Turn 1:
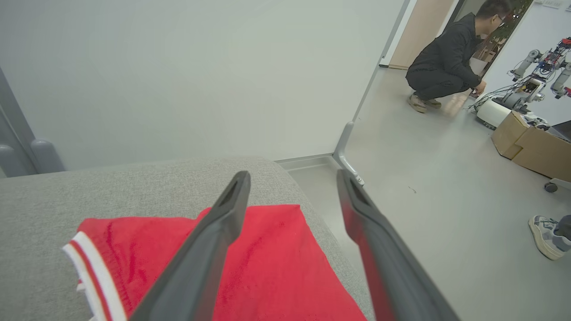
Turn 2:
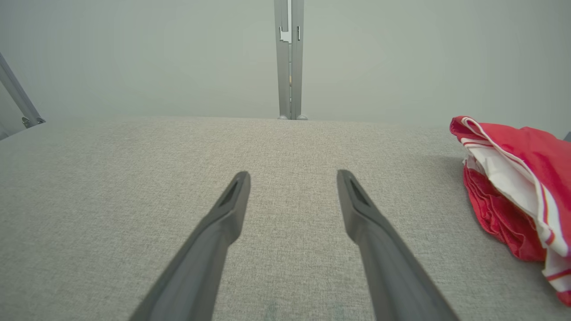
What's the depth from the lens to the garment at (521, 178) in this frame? 202 mm
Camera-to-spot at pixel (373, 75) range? 662 mm
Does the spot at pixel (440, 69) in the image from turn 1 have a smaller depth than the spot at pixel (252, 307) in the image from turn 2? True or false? false
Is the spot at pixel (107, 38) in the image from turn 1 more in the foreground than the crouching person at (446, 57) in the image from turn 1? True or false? true
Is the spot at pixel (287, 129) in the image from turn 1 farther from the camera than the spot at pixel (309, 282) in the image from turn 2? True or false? true
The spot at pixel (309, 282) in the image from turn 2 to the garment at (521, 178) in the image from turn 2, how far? 224 mm
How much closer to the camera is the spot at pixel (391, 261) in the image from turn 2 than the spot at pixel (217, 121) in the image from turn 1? 591 mm
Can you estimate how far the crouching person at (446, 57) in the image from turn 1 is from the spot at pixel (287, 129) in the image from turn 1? 1887 mm
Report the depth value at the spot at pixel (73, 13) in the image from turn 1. 378 mm
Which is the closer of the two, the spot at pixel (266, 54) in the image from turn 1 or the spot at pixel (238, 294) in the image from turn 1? the spot at pixel (238, 294) in the image from turn 1
